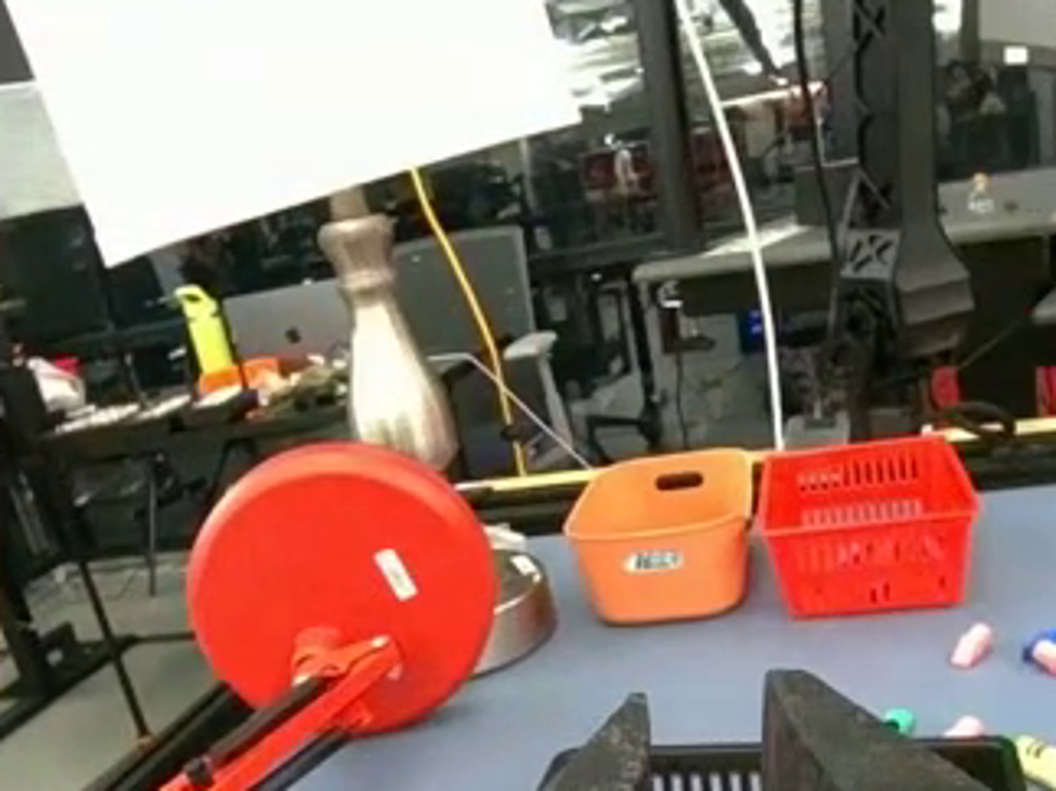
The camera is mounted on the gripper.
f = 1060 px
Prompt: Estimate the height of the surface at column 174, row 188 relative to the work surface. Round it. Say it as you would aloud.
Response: Twenty-seven centimetres

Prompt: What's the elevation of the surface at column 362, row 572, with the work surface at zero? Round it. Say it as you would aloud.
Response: Nine centimetres

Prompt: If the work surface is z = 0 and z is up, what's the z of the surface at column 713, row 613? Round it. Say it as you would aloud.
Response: Zero centimetres

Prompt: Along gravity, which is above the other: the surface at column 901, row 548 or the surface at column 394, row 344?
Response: The surface at column 394, row 344

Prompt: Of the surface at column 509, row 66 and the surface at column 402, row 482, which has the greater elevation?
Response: The surface at column 509, row 66

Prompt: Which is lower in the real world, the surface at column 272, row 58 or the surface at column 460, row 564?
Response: The surface at column 460, row 564

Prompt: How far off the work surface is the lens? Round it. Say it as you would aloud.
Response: Twenty-five centimetres

